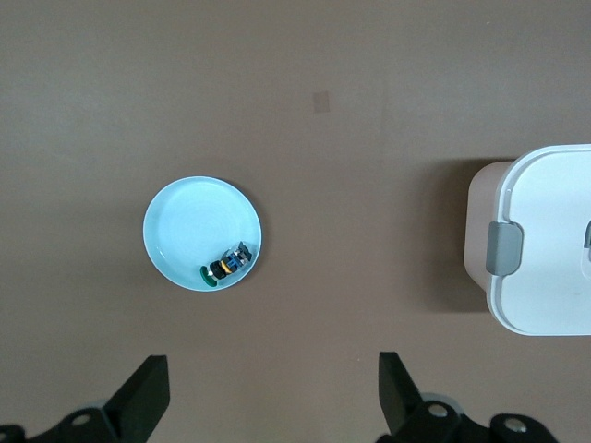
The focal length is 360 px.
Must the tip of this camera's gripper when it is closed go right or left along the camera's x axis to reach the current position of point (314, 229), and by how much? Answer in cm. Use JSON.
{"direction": "right", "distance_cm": 3.6}

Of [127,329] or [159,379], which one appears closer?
[159,379]

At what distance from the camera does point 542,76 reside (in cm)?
52.6

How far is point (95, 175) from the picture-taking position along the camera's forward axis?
1.832 ft

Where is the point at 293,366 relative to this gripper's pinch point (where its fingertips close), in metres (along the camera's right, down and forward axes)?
(0.001, 0.185, 0.460)

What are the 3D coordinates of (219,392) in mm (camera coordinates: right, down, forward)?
(-141, 299, 635)

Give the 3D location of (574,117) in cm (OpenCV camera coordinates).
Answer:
(41.9, -16.4, 53.8)

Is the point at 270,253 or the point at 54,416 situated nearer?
the point at 270,253

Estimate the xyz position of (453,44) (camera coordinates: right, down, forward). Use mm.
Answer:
(227, -264, 518)

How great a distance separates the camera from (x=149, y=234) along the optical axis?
0.56 meters

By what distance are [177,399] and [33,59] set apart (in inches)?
23.44

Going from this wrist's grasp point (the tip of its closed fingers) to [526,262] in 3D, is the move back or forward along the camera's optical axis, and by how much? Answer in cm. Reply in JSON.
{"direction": "forward", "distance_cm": 25.8}

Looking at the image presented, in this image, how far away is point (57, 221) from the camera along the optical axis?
573 mm

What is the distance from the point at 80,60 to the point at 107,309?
39.6cm

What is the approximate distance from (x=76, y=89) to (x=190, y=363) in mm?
478

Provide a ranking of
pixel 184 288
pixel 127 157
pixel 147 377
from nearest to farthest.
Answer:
pixel 147 377 → pixel 127 157 → pixel 184 288

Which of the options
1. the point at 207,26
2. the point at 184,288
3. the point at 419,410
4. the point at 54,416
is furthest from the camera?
the point at 54,416

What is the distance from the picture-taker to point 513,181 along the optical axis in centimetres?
40.8

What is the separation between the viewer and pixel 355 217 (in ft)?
1.87

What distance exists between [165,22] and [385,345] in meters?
0.62

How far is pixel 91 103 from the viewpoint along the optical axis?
0.54 metres

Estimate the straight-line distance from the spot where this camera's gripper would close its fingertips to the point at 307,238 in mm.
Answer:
417

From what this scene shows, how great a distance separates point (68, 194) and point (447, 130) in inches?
23.63

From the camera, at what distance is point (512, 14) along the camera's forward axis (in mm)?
510

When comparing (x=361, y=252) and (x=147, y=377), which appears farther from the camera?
(x=361, y=252)

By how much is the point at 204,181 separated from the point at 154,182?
0.266ft

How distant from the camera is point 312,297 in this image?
0.60m
